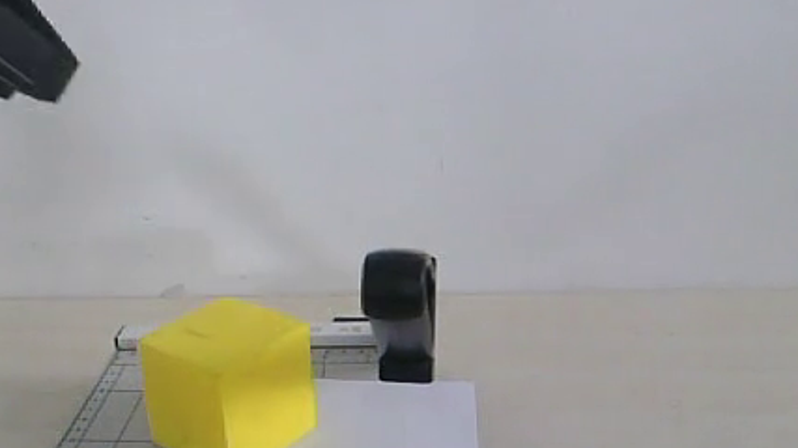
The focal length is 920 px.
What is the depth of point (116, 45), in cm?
64.5
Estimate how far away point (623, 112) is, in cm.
61.6
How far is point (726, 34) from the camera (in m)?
0.586
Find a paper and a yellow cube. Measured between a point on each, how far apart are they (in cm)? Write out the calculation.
Paper: at (389, 441), depth ≈ 45.0 cm
Yellow cube: at (227, 370), depth ≈ 41.0 cm
Gap across the image ≈ 8.5 cm
Depth gap = 45.0 - 41.0 = 4.0 cm
Distance = √(gap across the image² + depth gap²) = √(8.5² + 4.0²) = 9.4 cm
